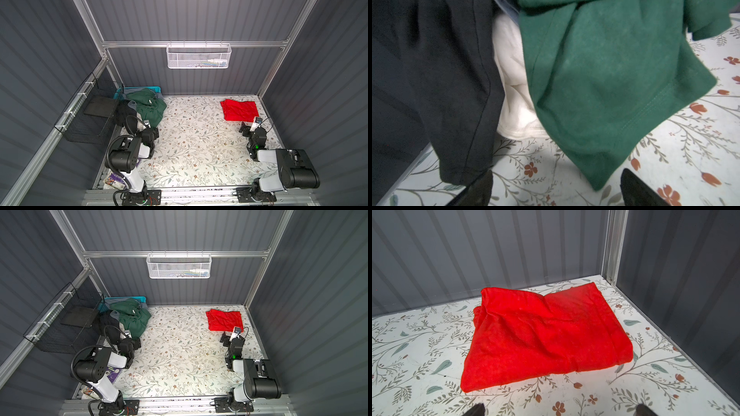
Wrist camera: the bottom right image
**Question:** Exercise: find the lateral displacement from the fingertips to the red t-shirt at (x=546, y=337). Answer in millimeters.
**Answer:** 20 left

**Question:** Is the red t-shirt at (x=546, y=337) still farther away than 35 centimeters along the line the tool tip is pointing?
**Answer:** no

